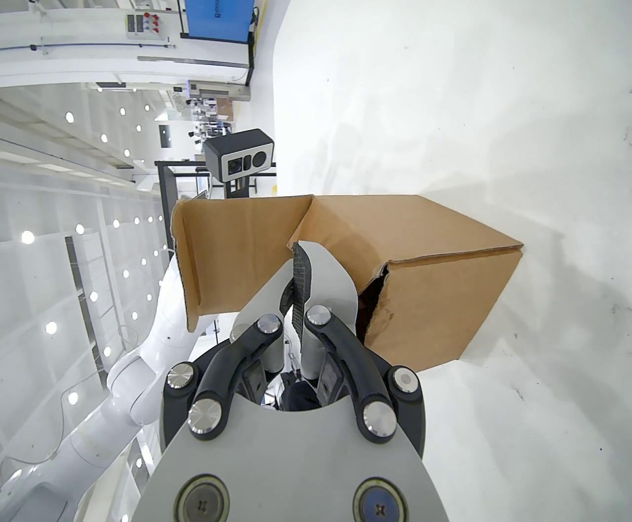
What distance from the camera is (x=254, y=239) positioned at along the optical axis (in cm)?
14.9

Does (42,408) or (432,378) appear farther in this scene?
(42,408)

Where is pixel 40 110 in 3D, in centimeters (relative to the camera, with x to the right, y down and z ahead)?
(-361.0, -217.3, 314.7)

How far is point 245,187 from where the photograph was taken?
0.289 m

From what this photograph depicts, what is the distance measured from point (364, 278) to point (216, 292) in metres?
0.109

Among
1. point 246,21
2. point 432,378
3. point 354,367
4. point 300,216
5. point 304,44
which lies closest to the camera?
point 354,367

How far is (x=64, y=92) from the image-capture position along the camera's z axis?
3.491m

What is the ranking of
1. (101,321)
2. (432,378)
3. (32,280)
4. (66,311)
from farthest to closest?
(101,321), (66,311), (32,280), (432,378)

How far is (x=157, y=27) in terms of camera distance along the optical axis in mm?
2952

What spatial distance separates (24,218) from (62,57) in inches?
88.81

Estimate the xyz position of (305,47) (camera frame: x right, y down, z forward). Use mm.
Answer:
(16, -303, 318)

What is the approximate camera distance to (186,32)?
3.043 metres

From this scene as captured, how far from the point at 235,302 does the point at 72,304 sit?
5282 mm

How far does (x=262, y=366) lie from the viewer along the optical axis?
8.8cm

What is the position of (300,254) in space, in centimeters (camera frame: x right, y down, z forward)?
(0.2, -0.2, 11.2)

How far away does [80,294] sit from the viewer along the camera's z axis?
4101 mm

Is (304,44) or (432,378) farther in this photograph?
(304,44)

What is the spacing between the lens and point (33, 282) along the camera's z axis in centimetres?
333.0

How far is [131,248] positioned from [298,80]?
6.012 meters

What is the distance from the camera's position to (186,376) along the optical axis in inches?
2.92

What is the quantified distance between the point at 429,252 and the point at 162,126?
598.7 centimetres

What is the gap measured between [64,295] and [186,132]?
11.854ft

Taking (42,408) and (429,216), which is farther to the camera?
(42,408)
